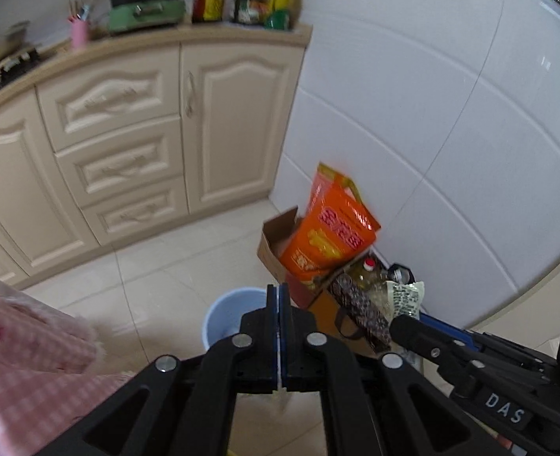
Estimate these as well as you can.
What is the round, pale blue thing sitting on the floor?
A plastic basin
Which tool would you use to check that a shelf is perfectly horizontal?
A spirit level
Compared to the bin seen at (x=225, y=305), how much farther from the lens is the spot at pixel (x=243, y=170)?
about 34.3 cm
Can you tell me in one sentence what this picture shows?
A robot gripper is in a kitchen with cream cabinets, a tiled floor, and a basin and boxes of packaged goods by a white wall.
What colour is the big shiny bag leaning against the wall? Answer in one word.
Orange
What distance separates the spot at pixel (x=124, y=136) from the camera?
about 55.4 cm
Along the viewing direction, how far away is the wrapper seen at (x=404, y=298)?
about 14.4 cm
